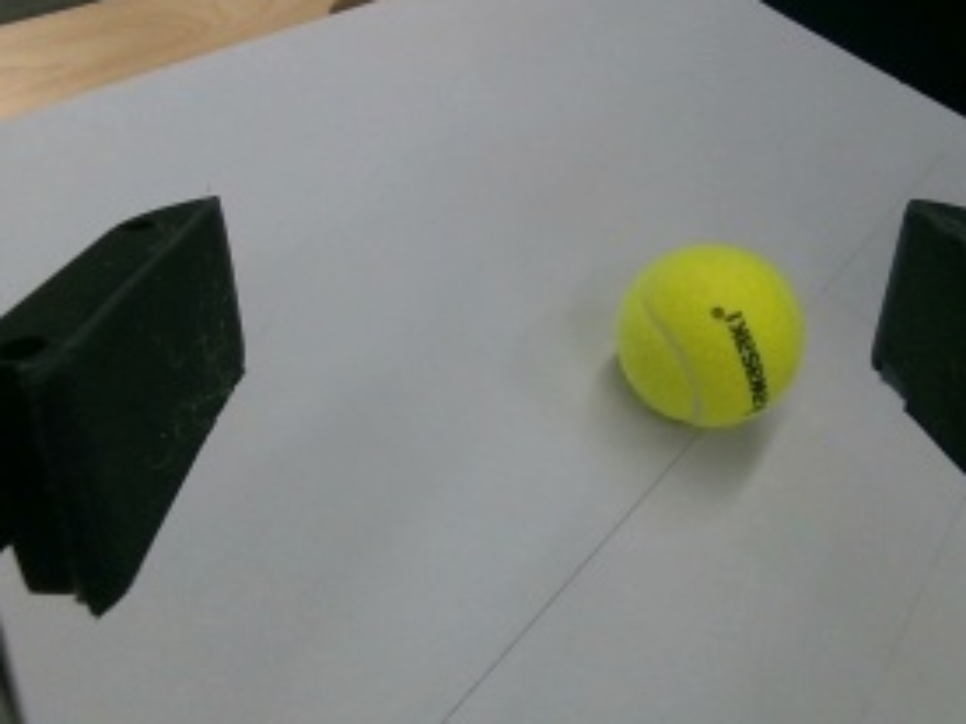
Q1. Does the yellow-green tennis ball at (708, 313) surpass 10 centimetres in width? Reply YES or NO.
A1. NO

